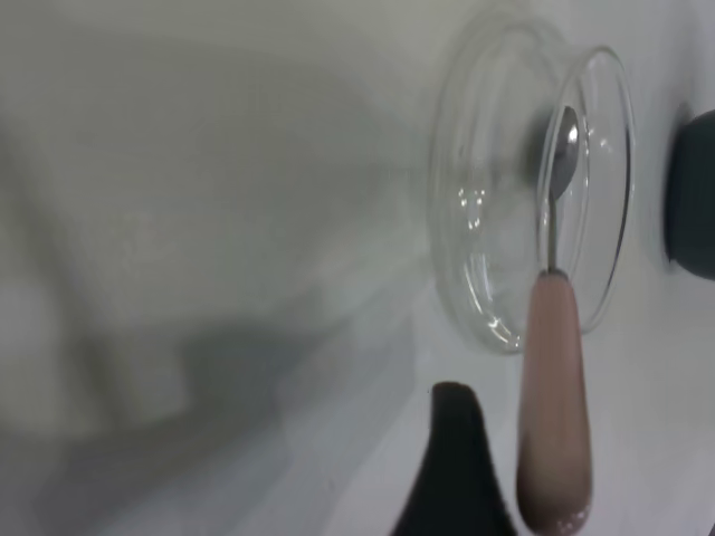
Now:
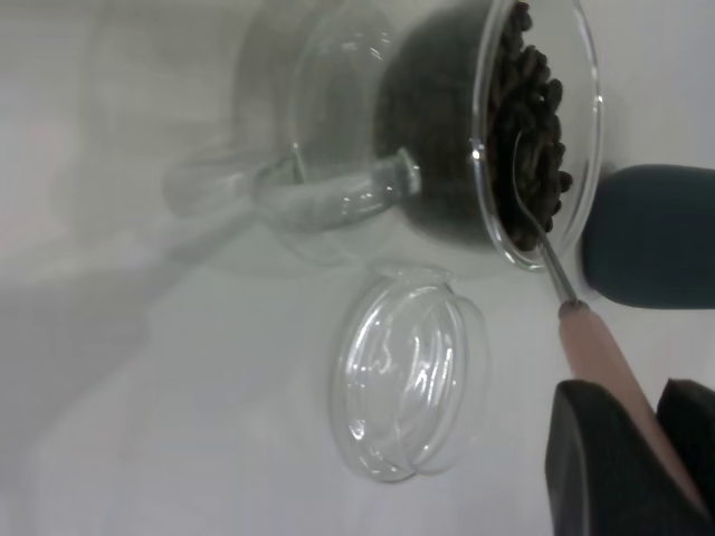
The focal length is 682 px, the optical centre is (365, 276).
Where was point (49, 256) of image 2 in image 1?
out of view
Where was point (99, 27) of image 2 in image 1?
out of view
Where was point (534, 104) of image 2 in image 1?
out of view
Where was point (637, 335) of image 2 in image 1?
[693, 341]
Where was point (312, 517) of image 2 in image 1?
[379, 328]
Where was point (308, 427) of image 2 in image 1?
[400, 169]
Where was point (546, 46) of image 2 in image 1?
out of view
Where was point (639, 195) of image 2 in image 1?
out of view
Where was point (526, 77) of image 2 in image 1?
out of view
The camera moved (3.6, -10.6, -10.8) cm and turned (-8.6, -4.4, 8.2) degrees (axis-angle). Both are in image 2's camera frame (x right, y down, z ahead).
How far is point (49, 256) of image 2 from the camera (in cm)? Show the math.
Match in image 1: out of view, so can't triangulate
Depth by eye ~ 17.6 cm
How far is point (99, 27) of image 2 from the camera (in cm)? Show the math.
Match in image 1: out of view, so can't triangulate
Depth by eye ~ 18.1 cm
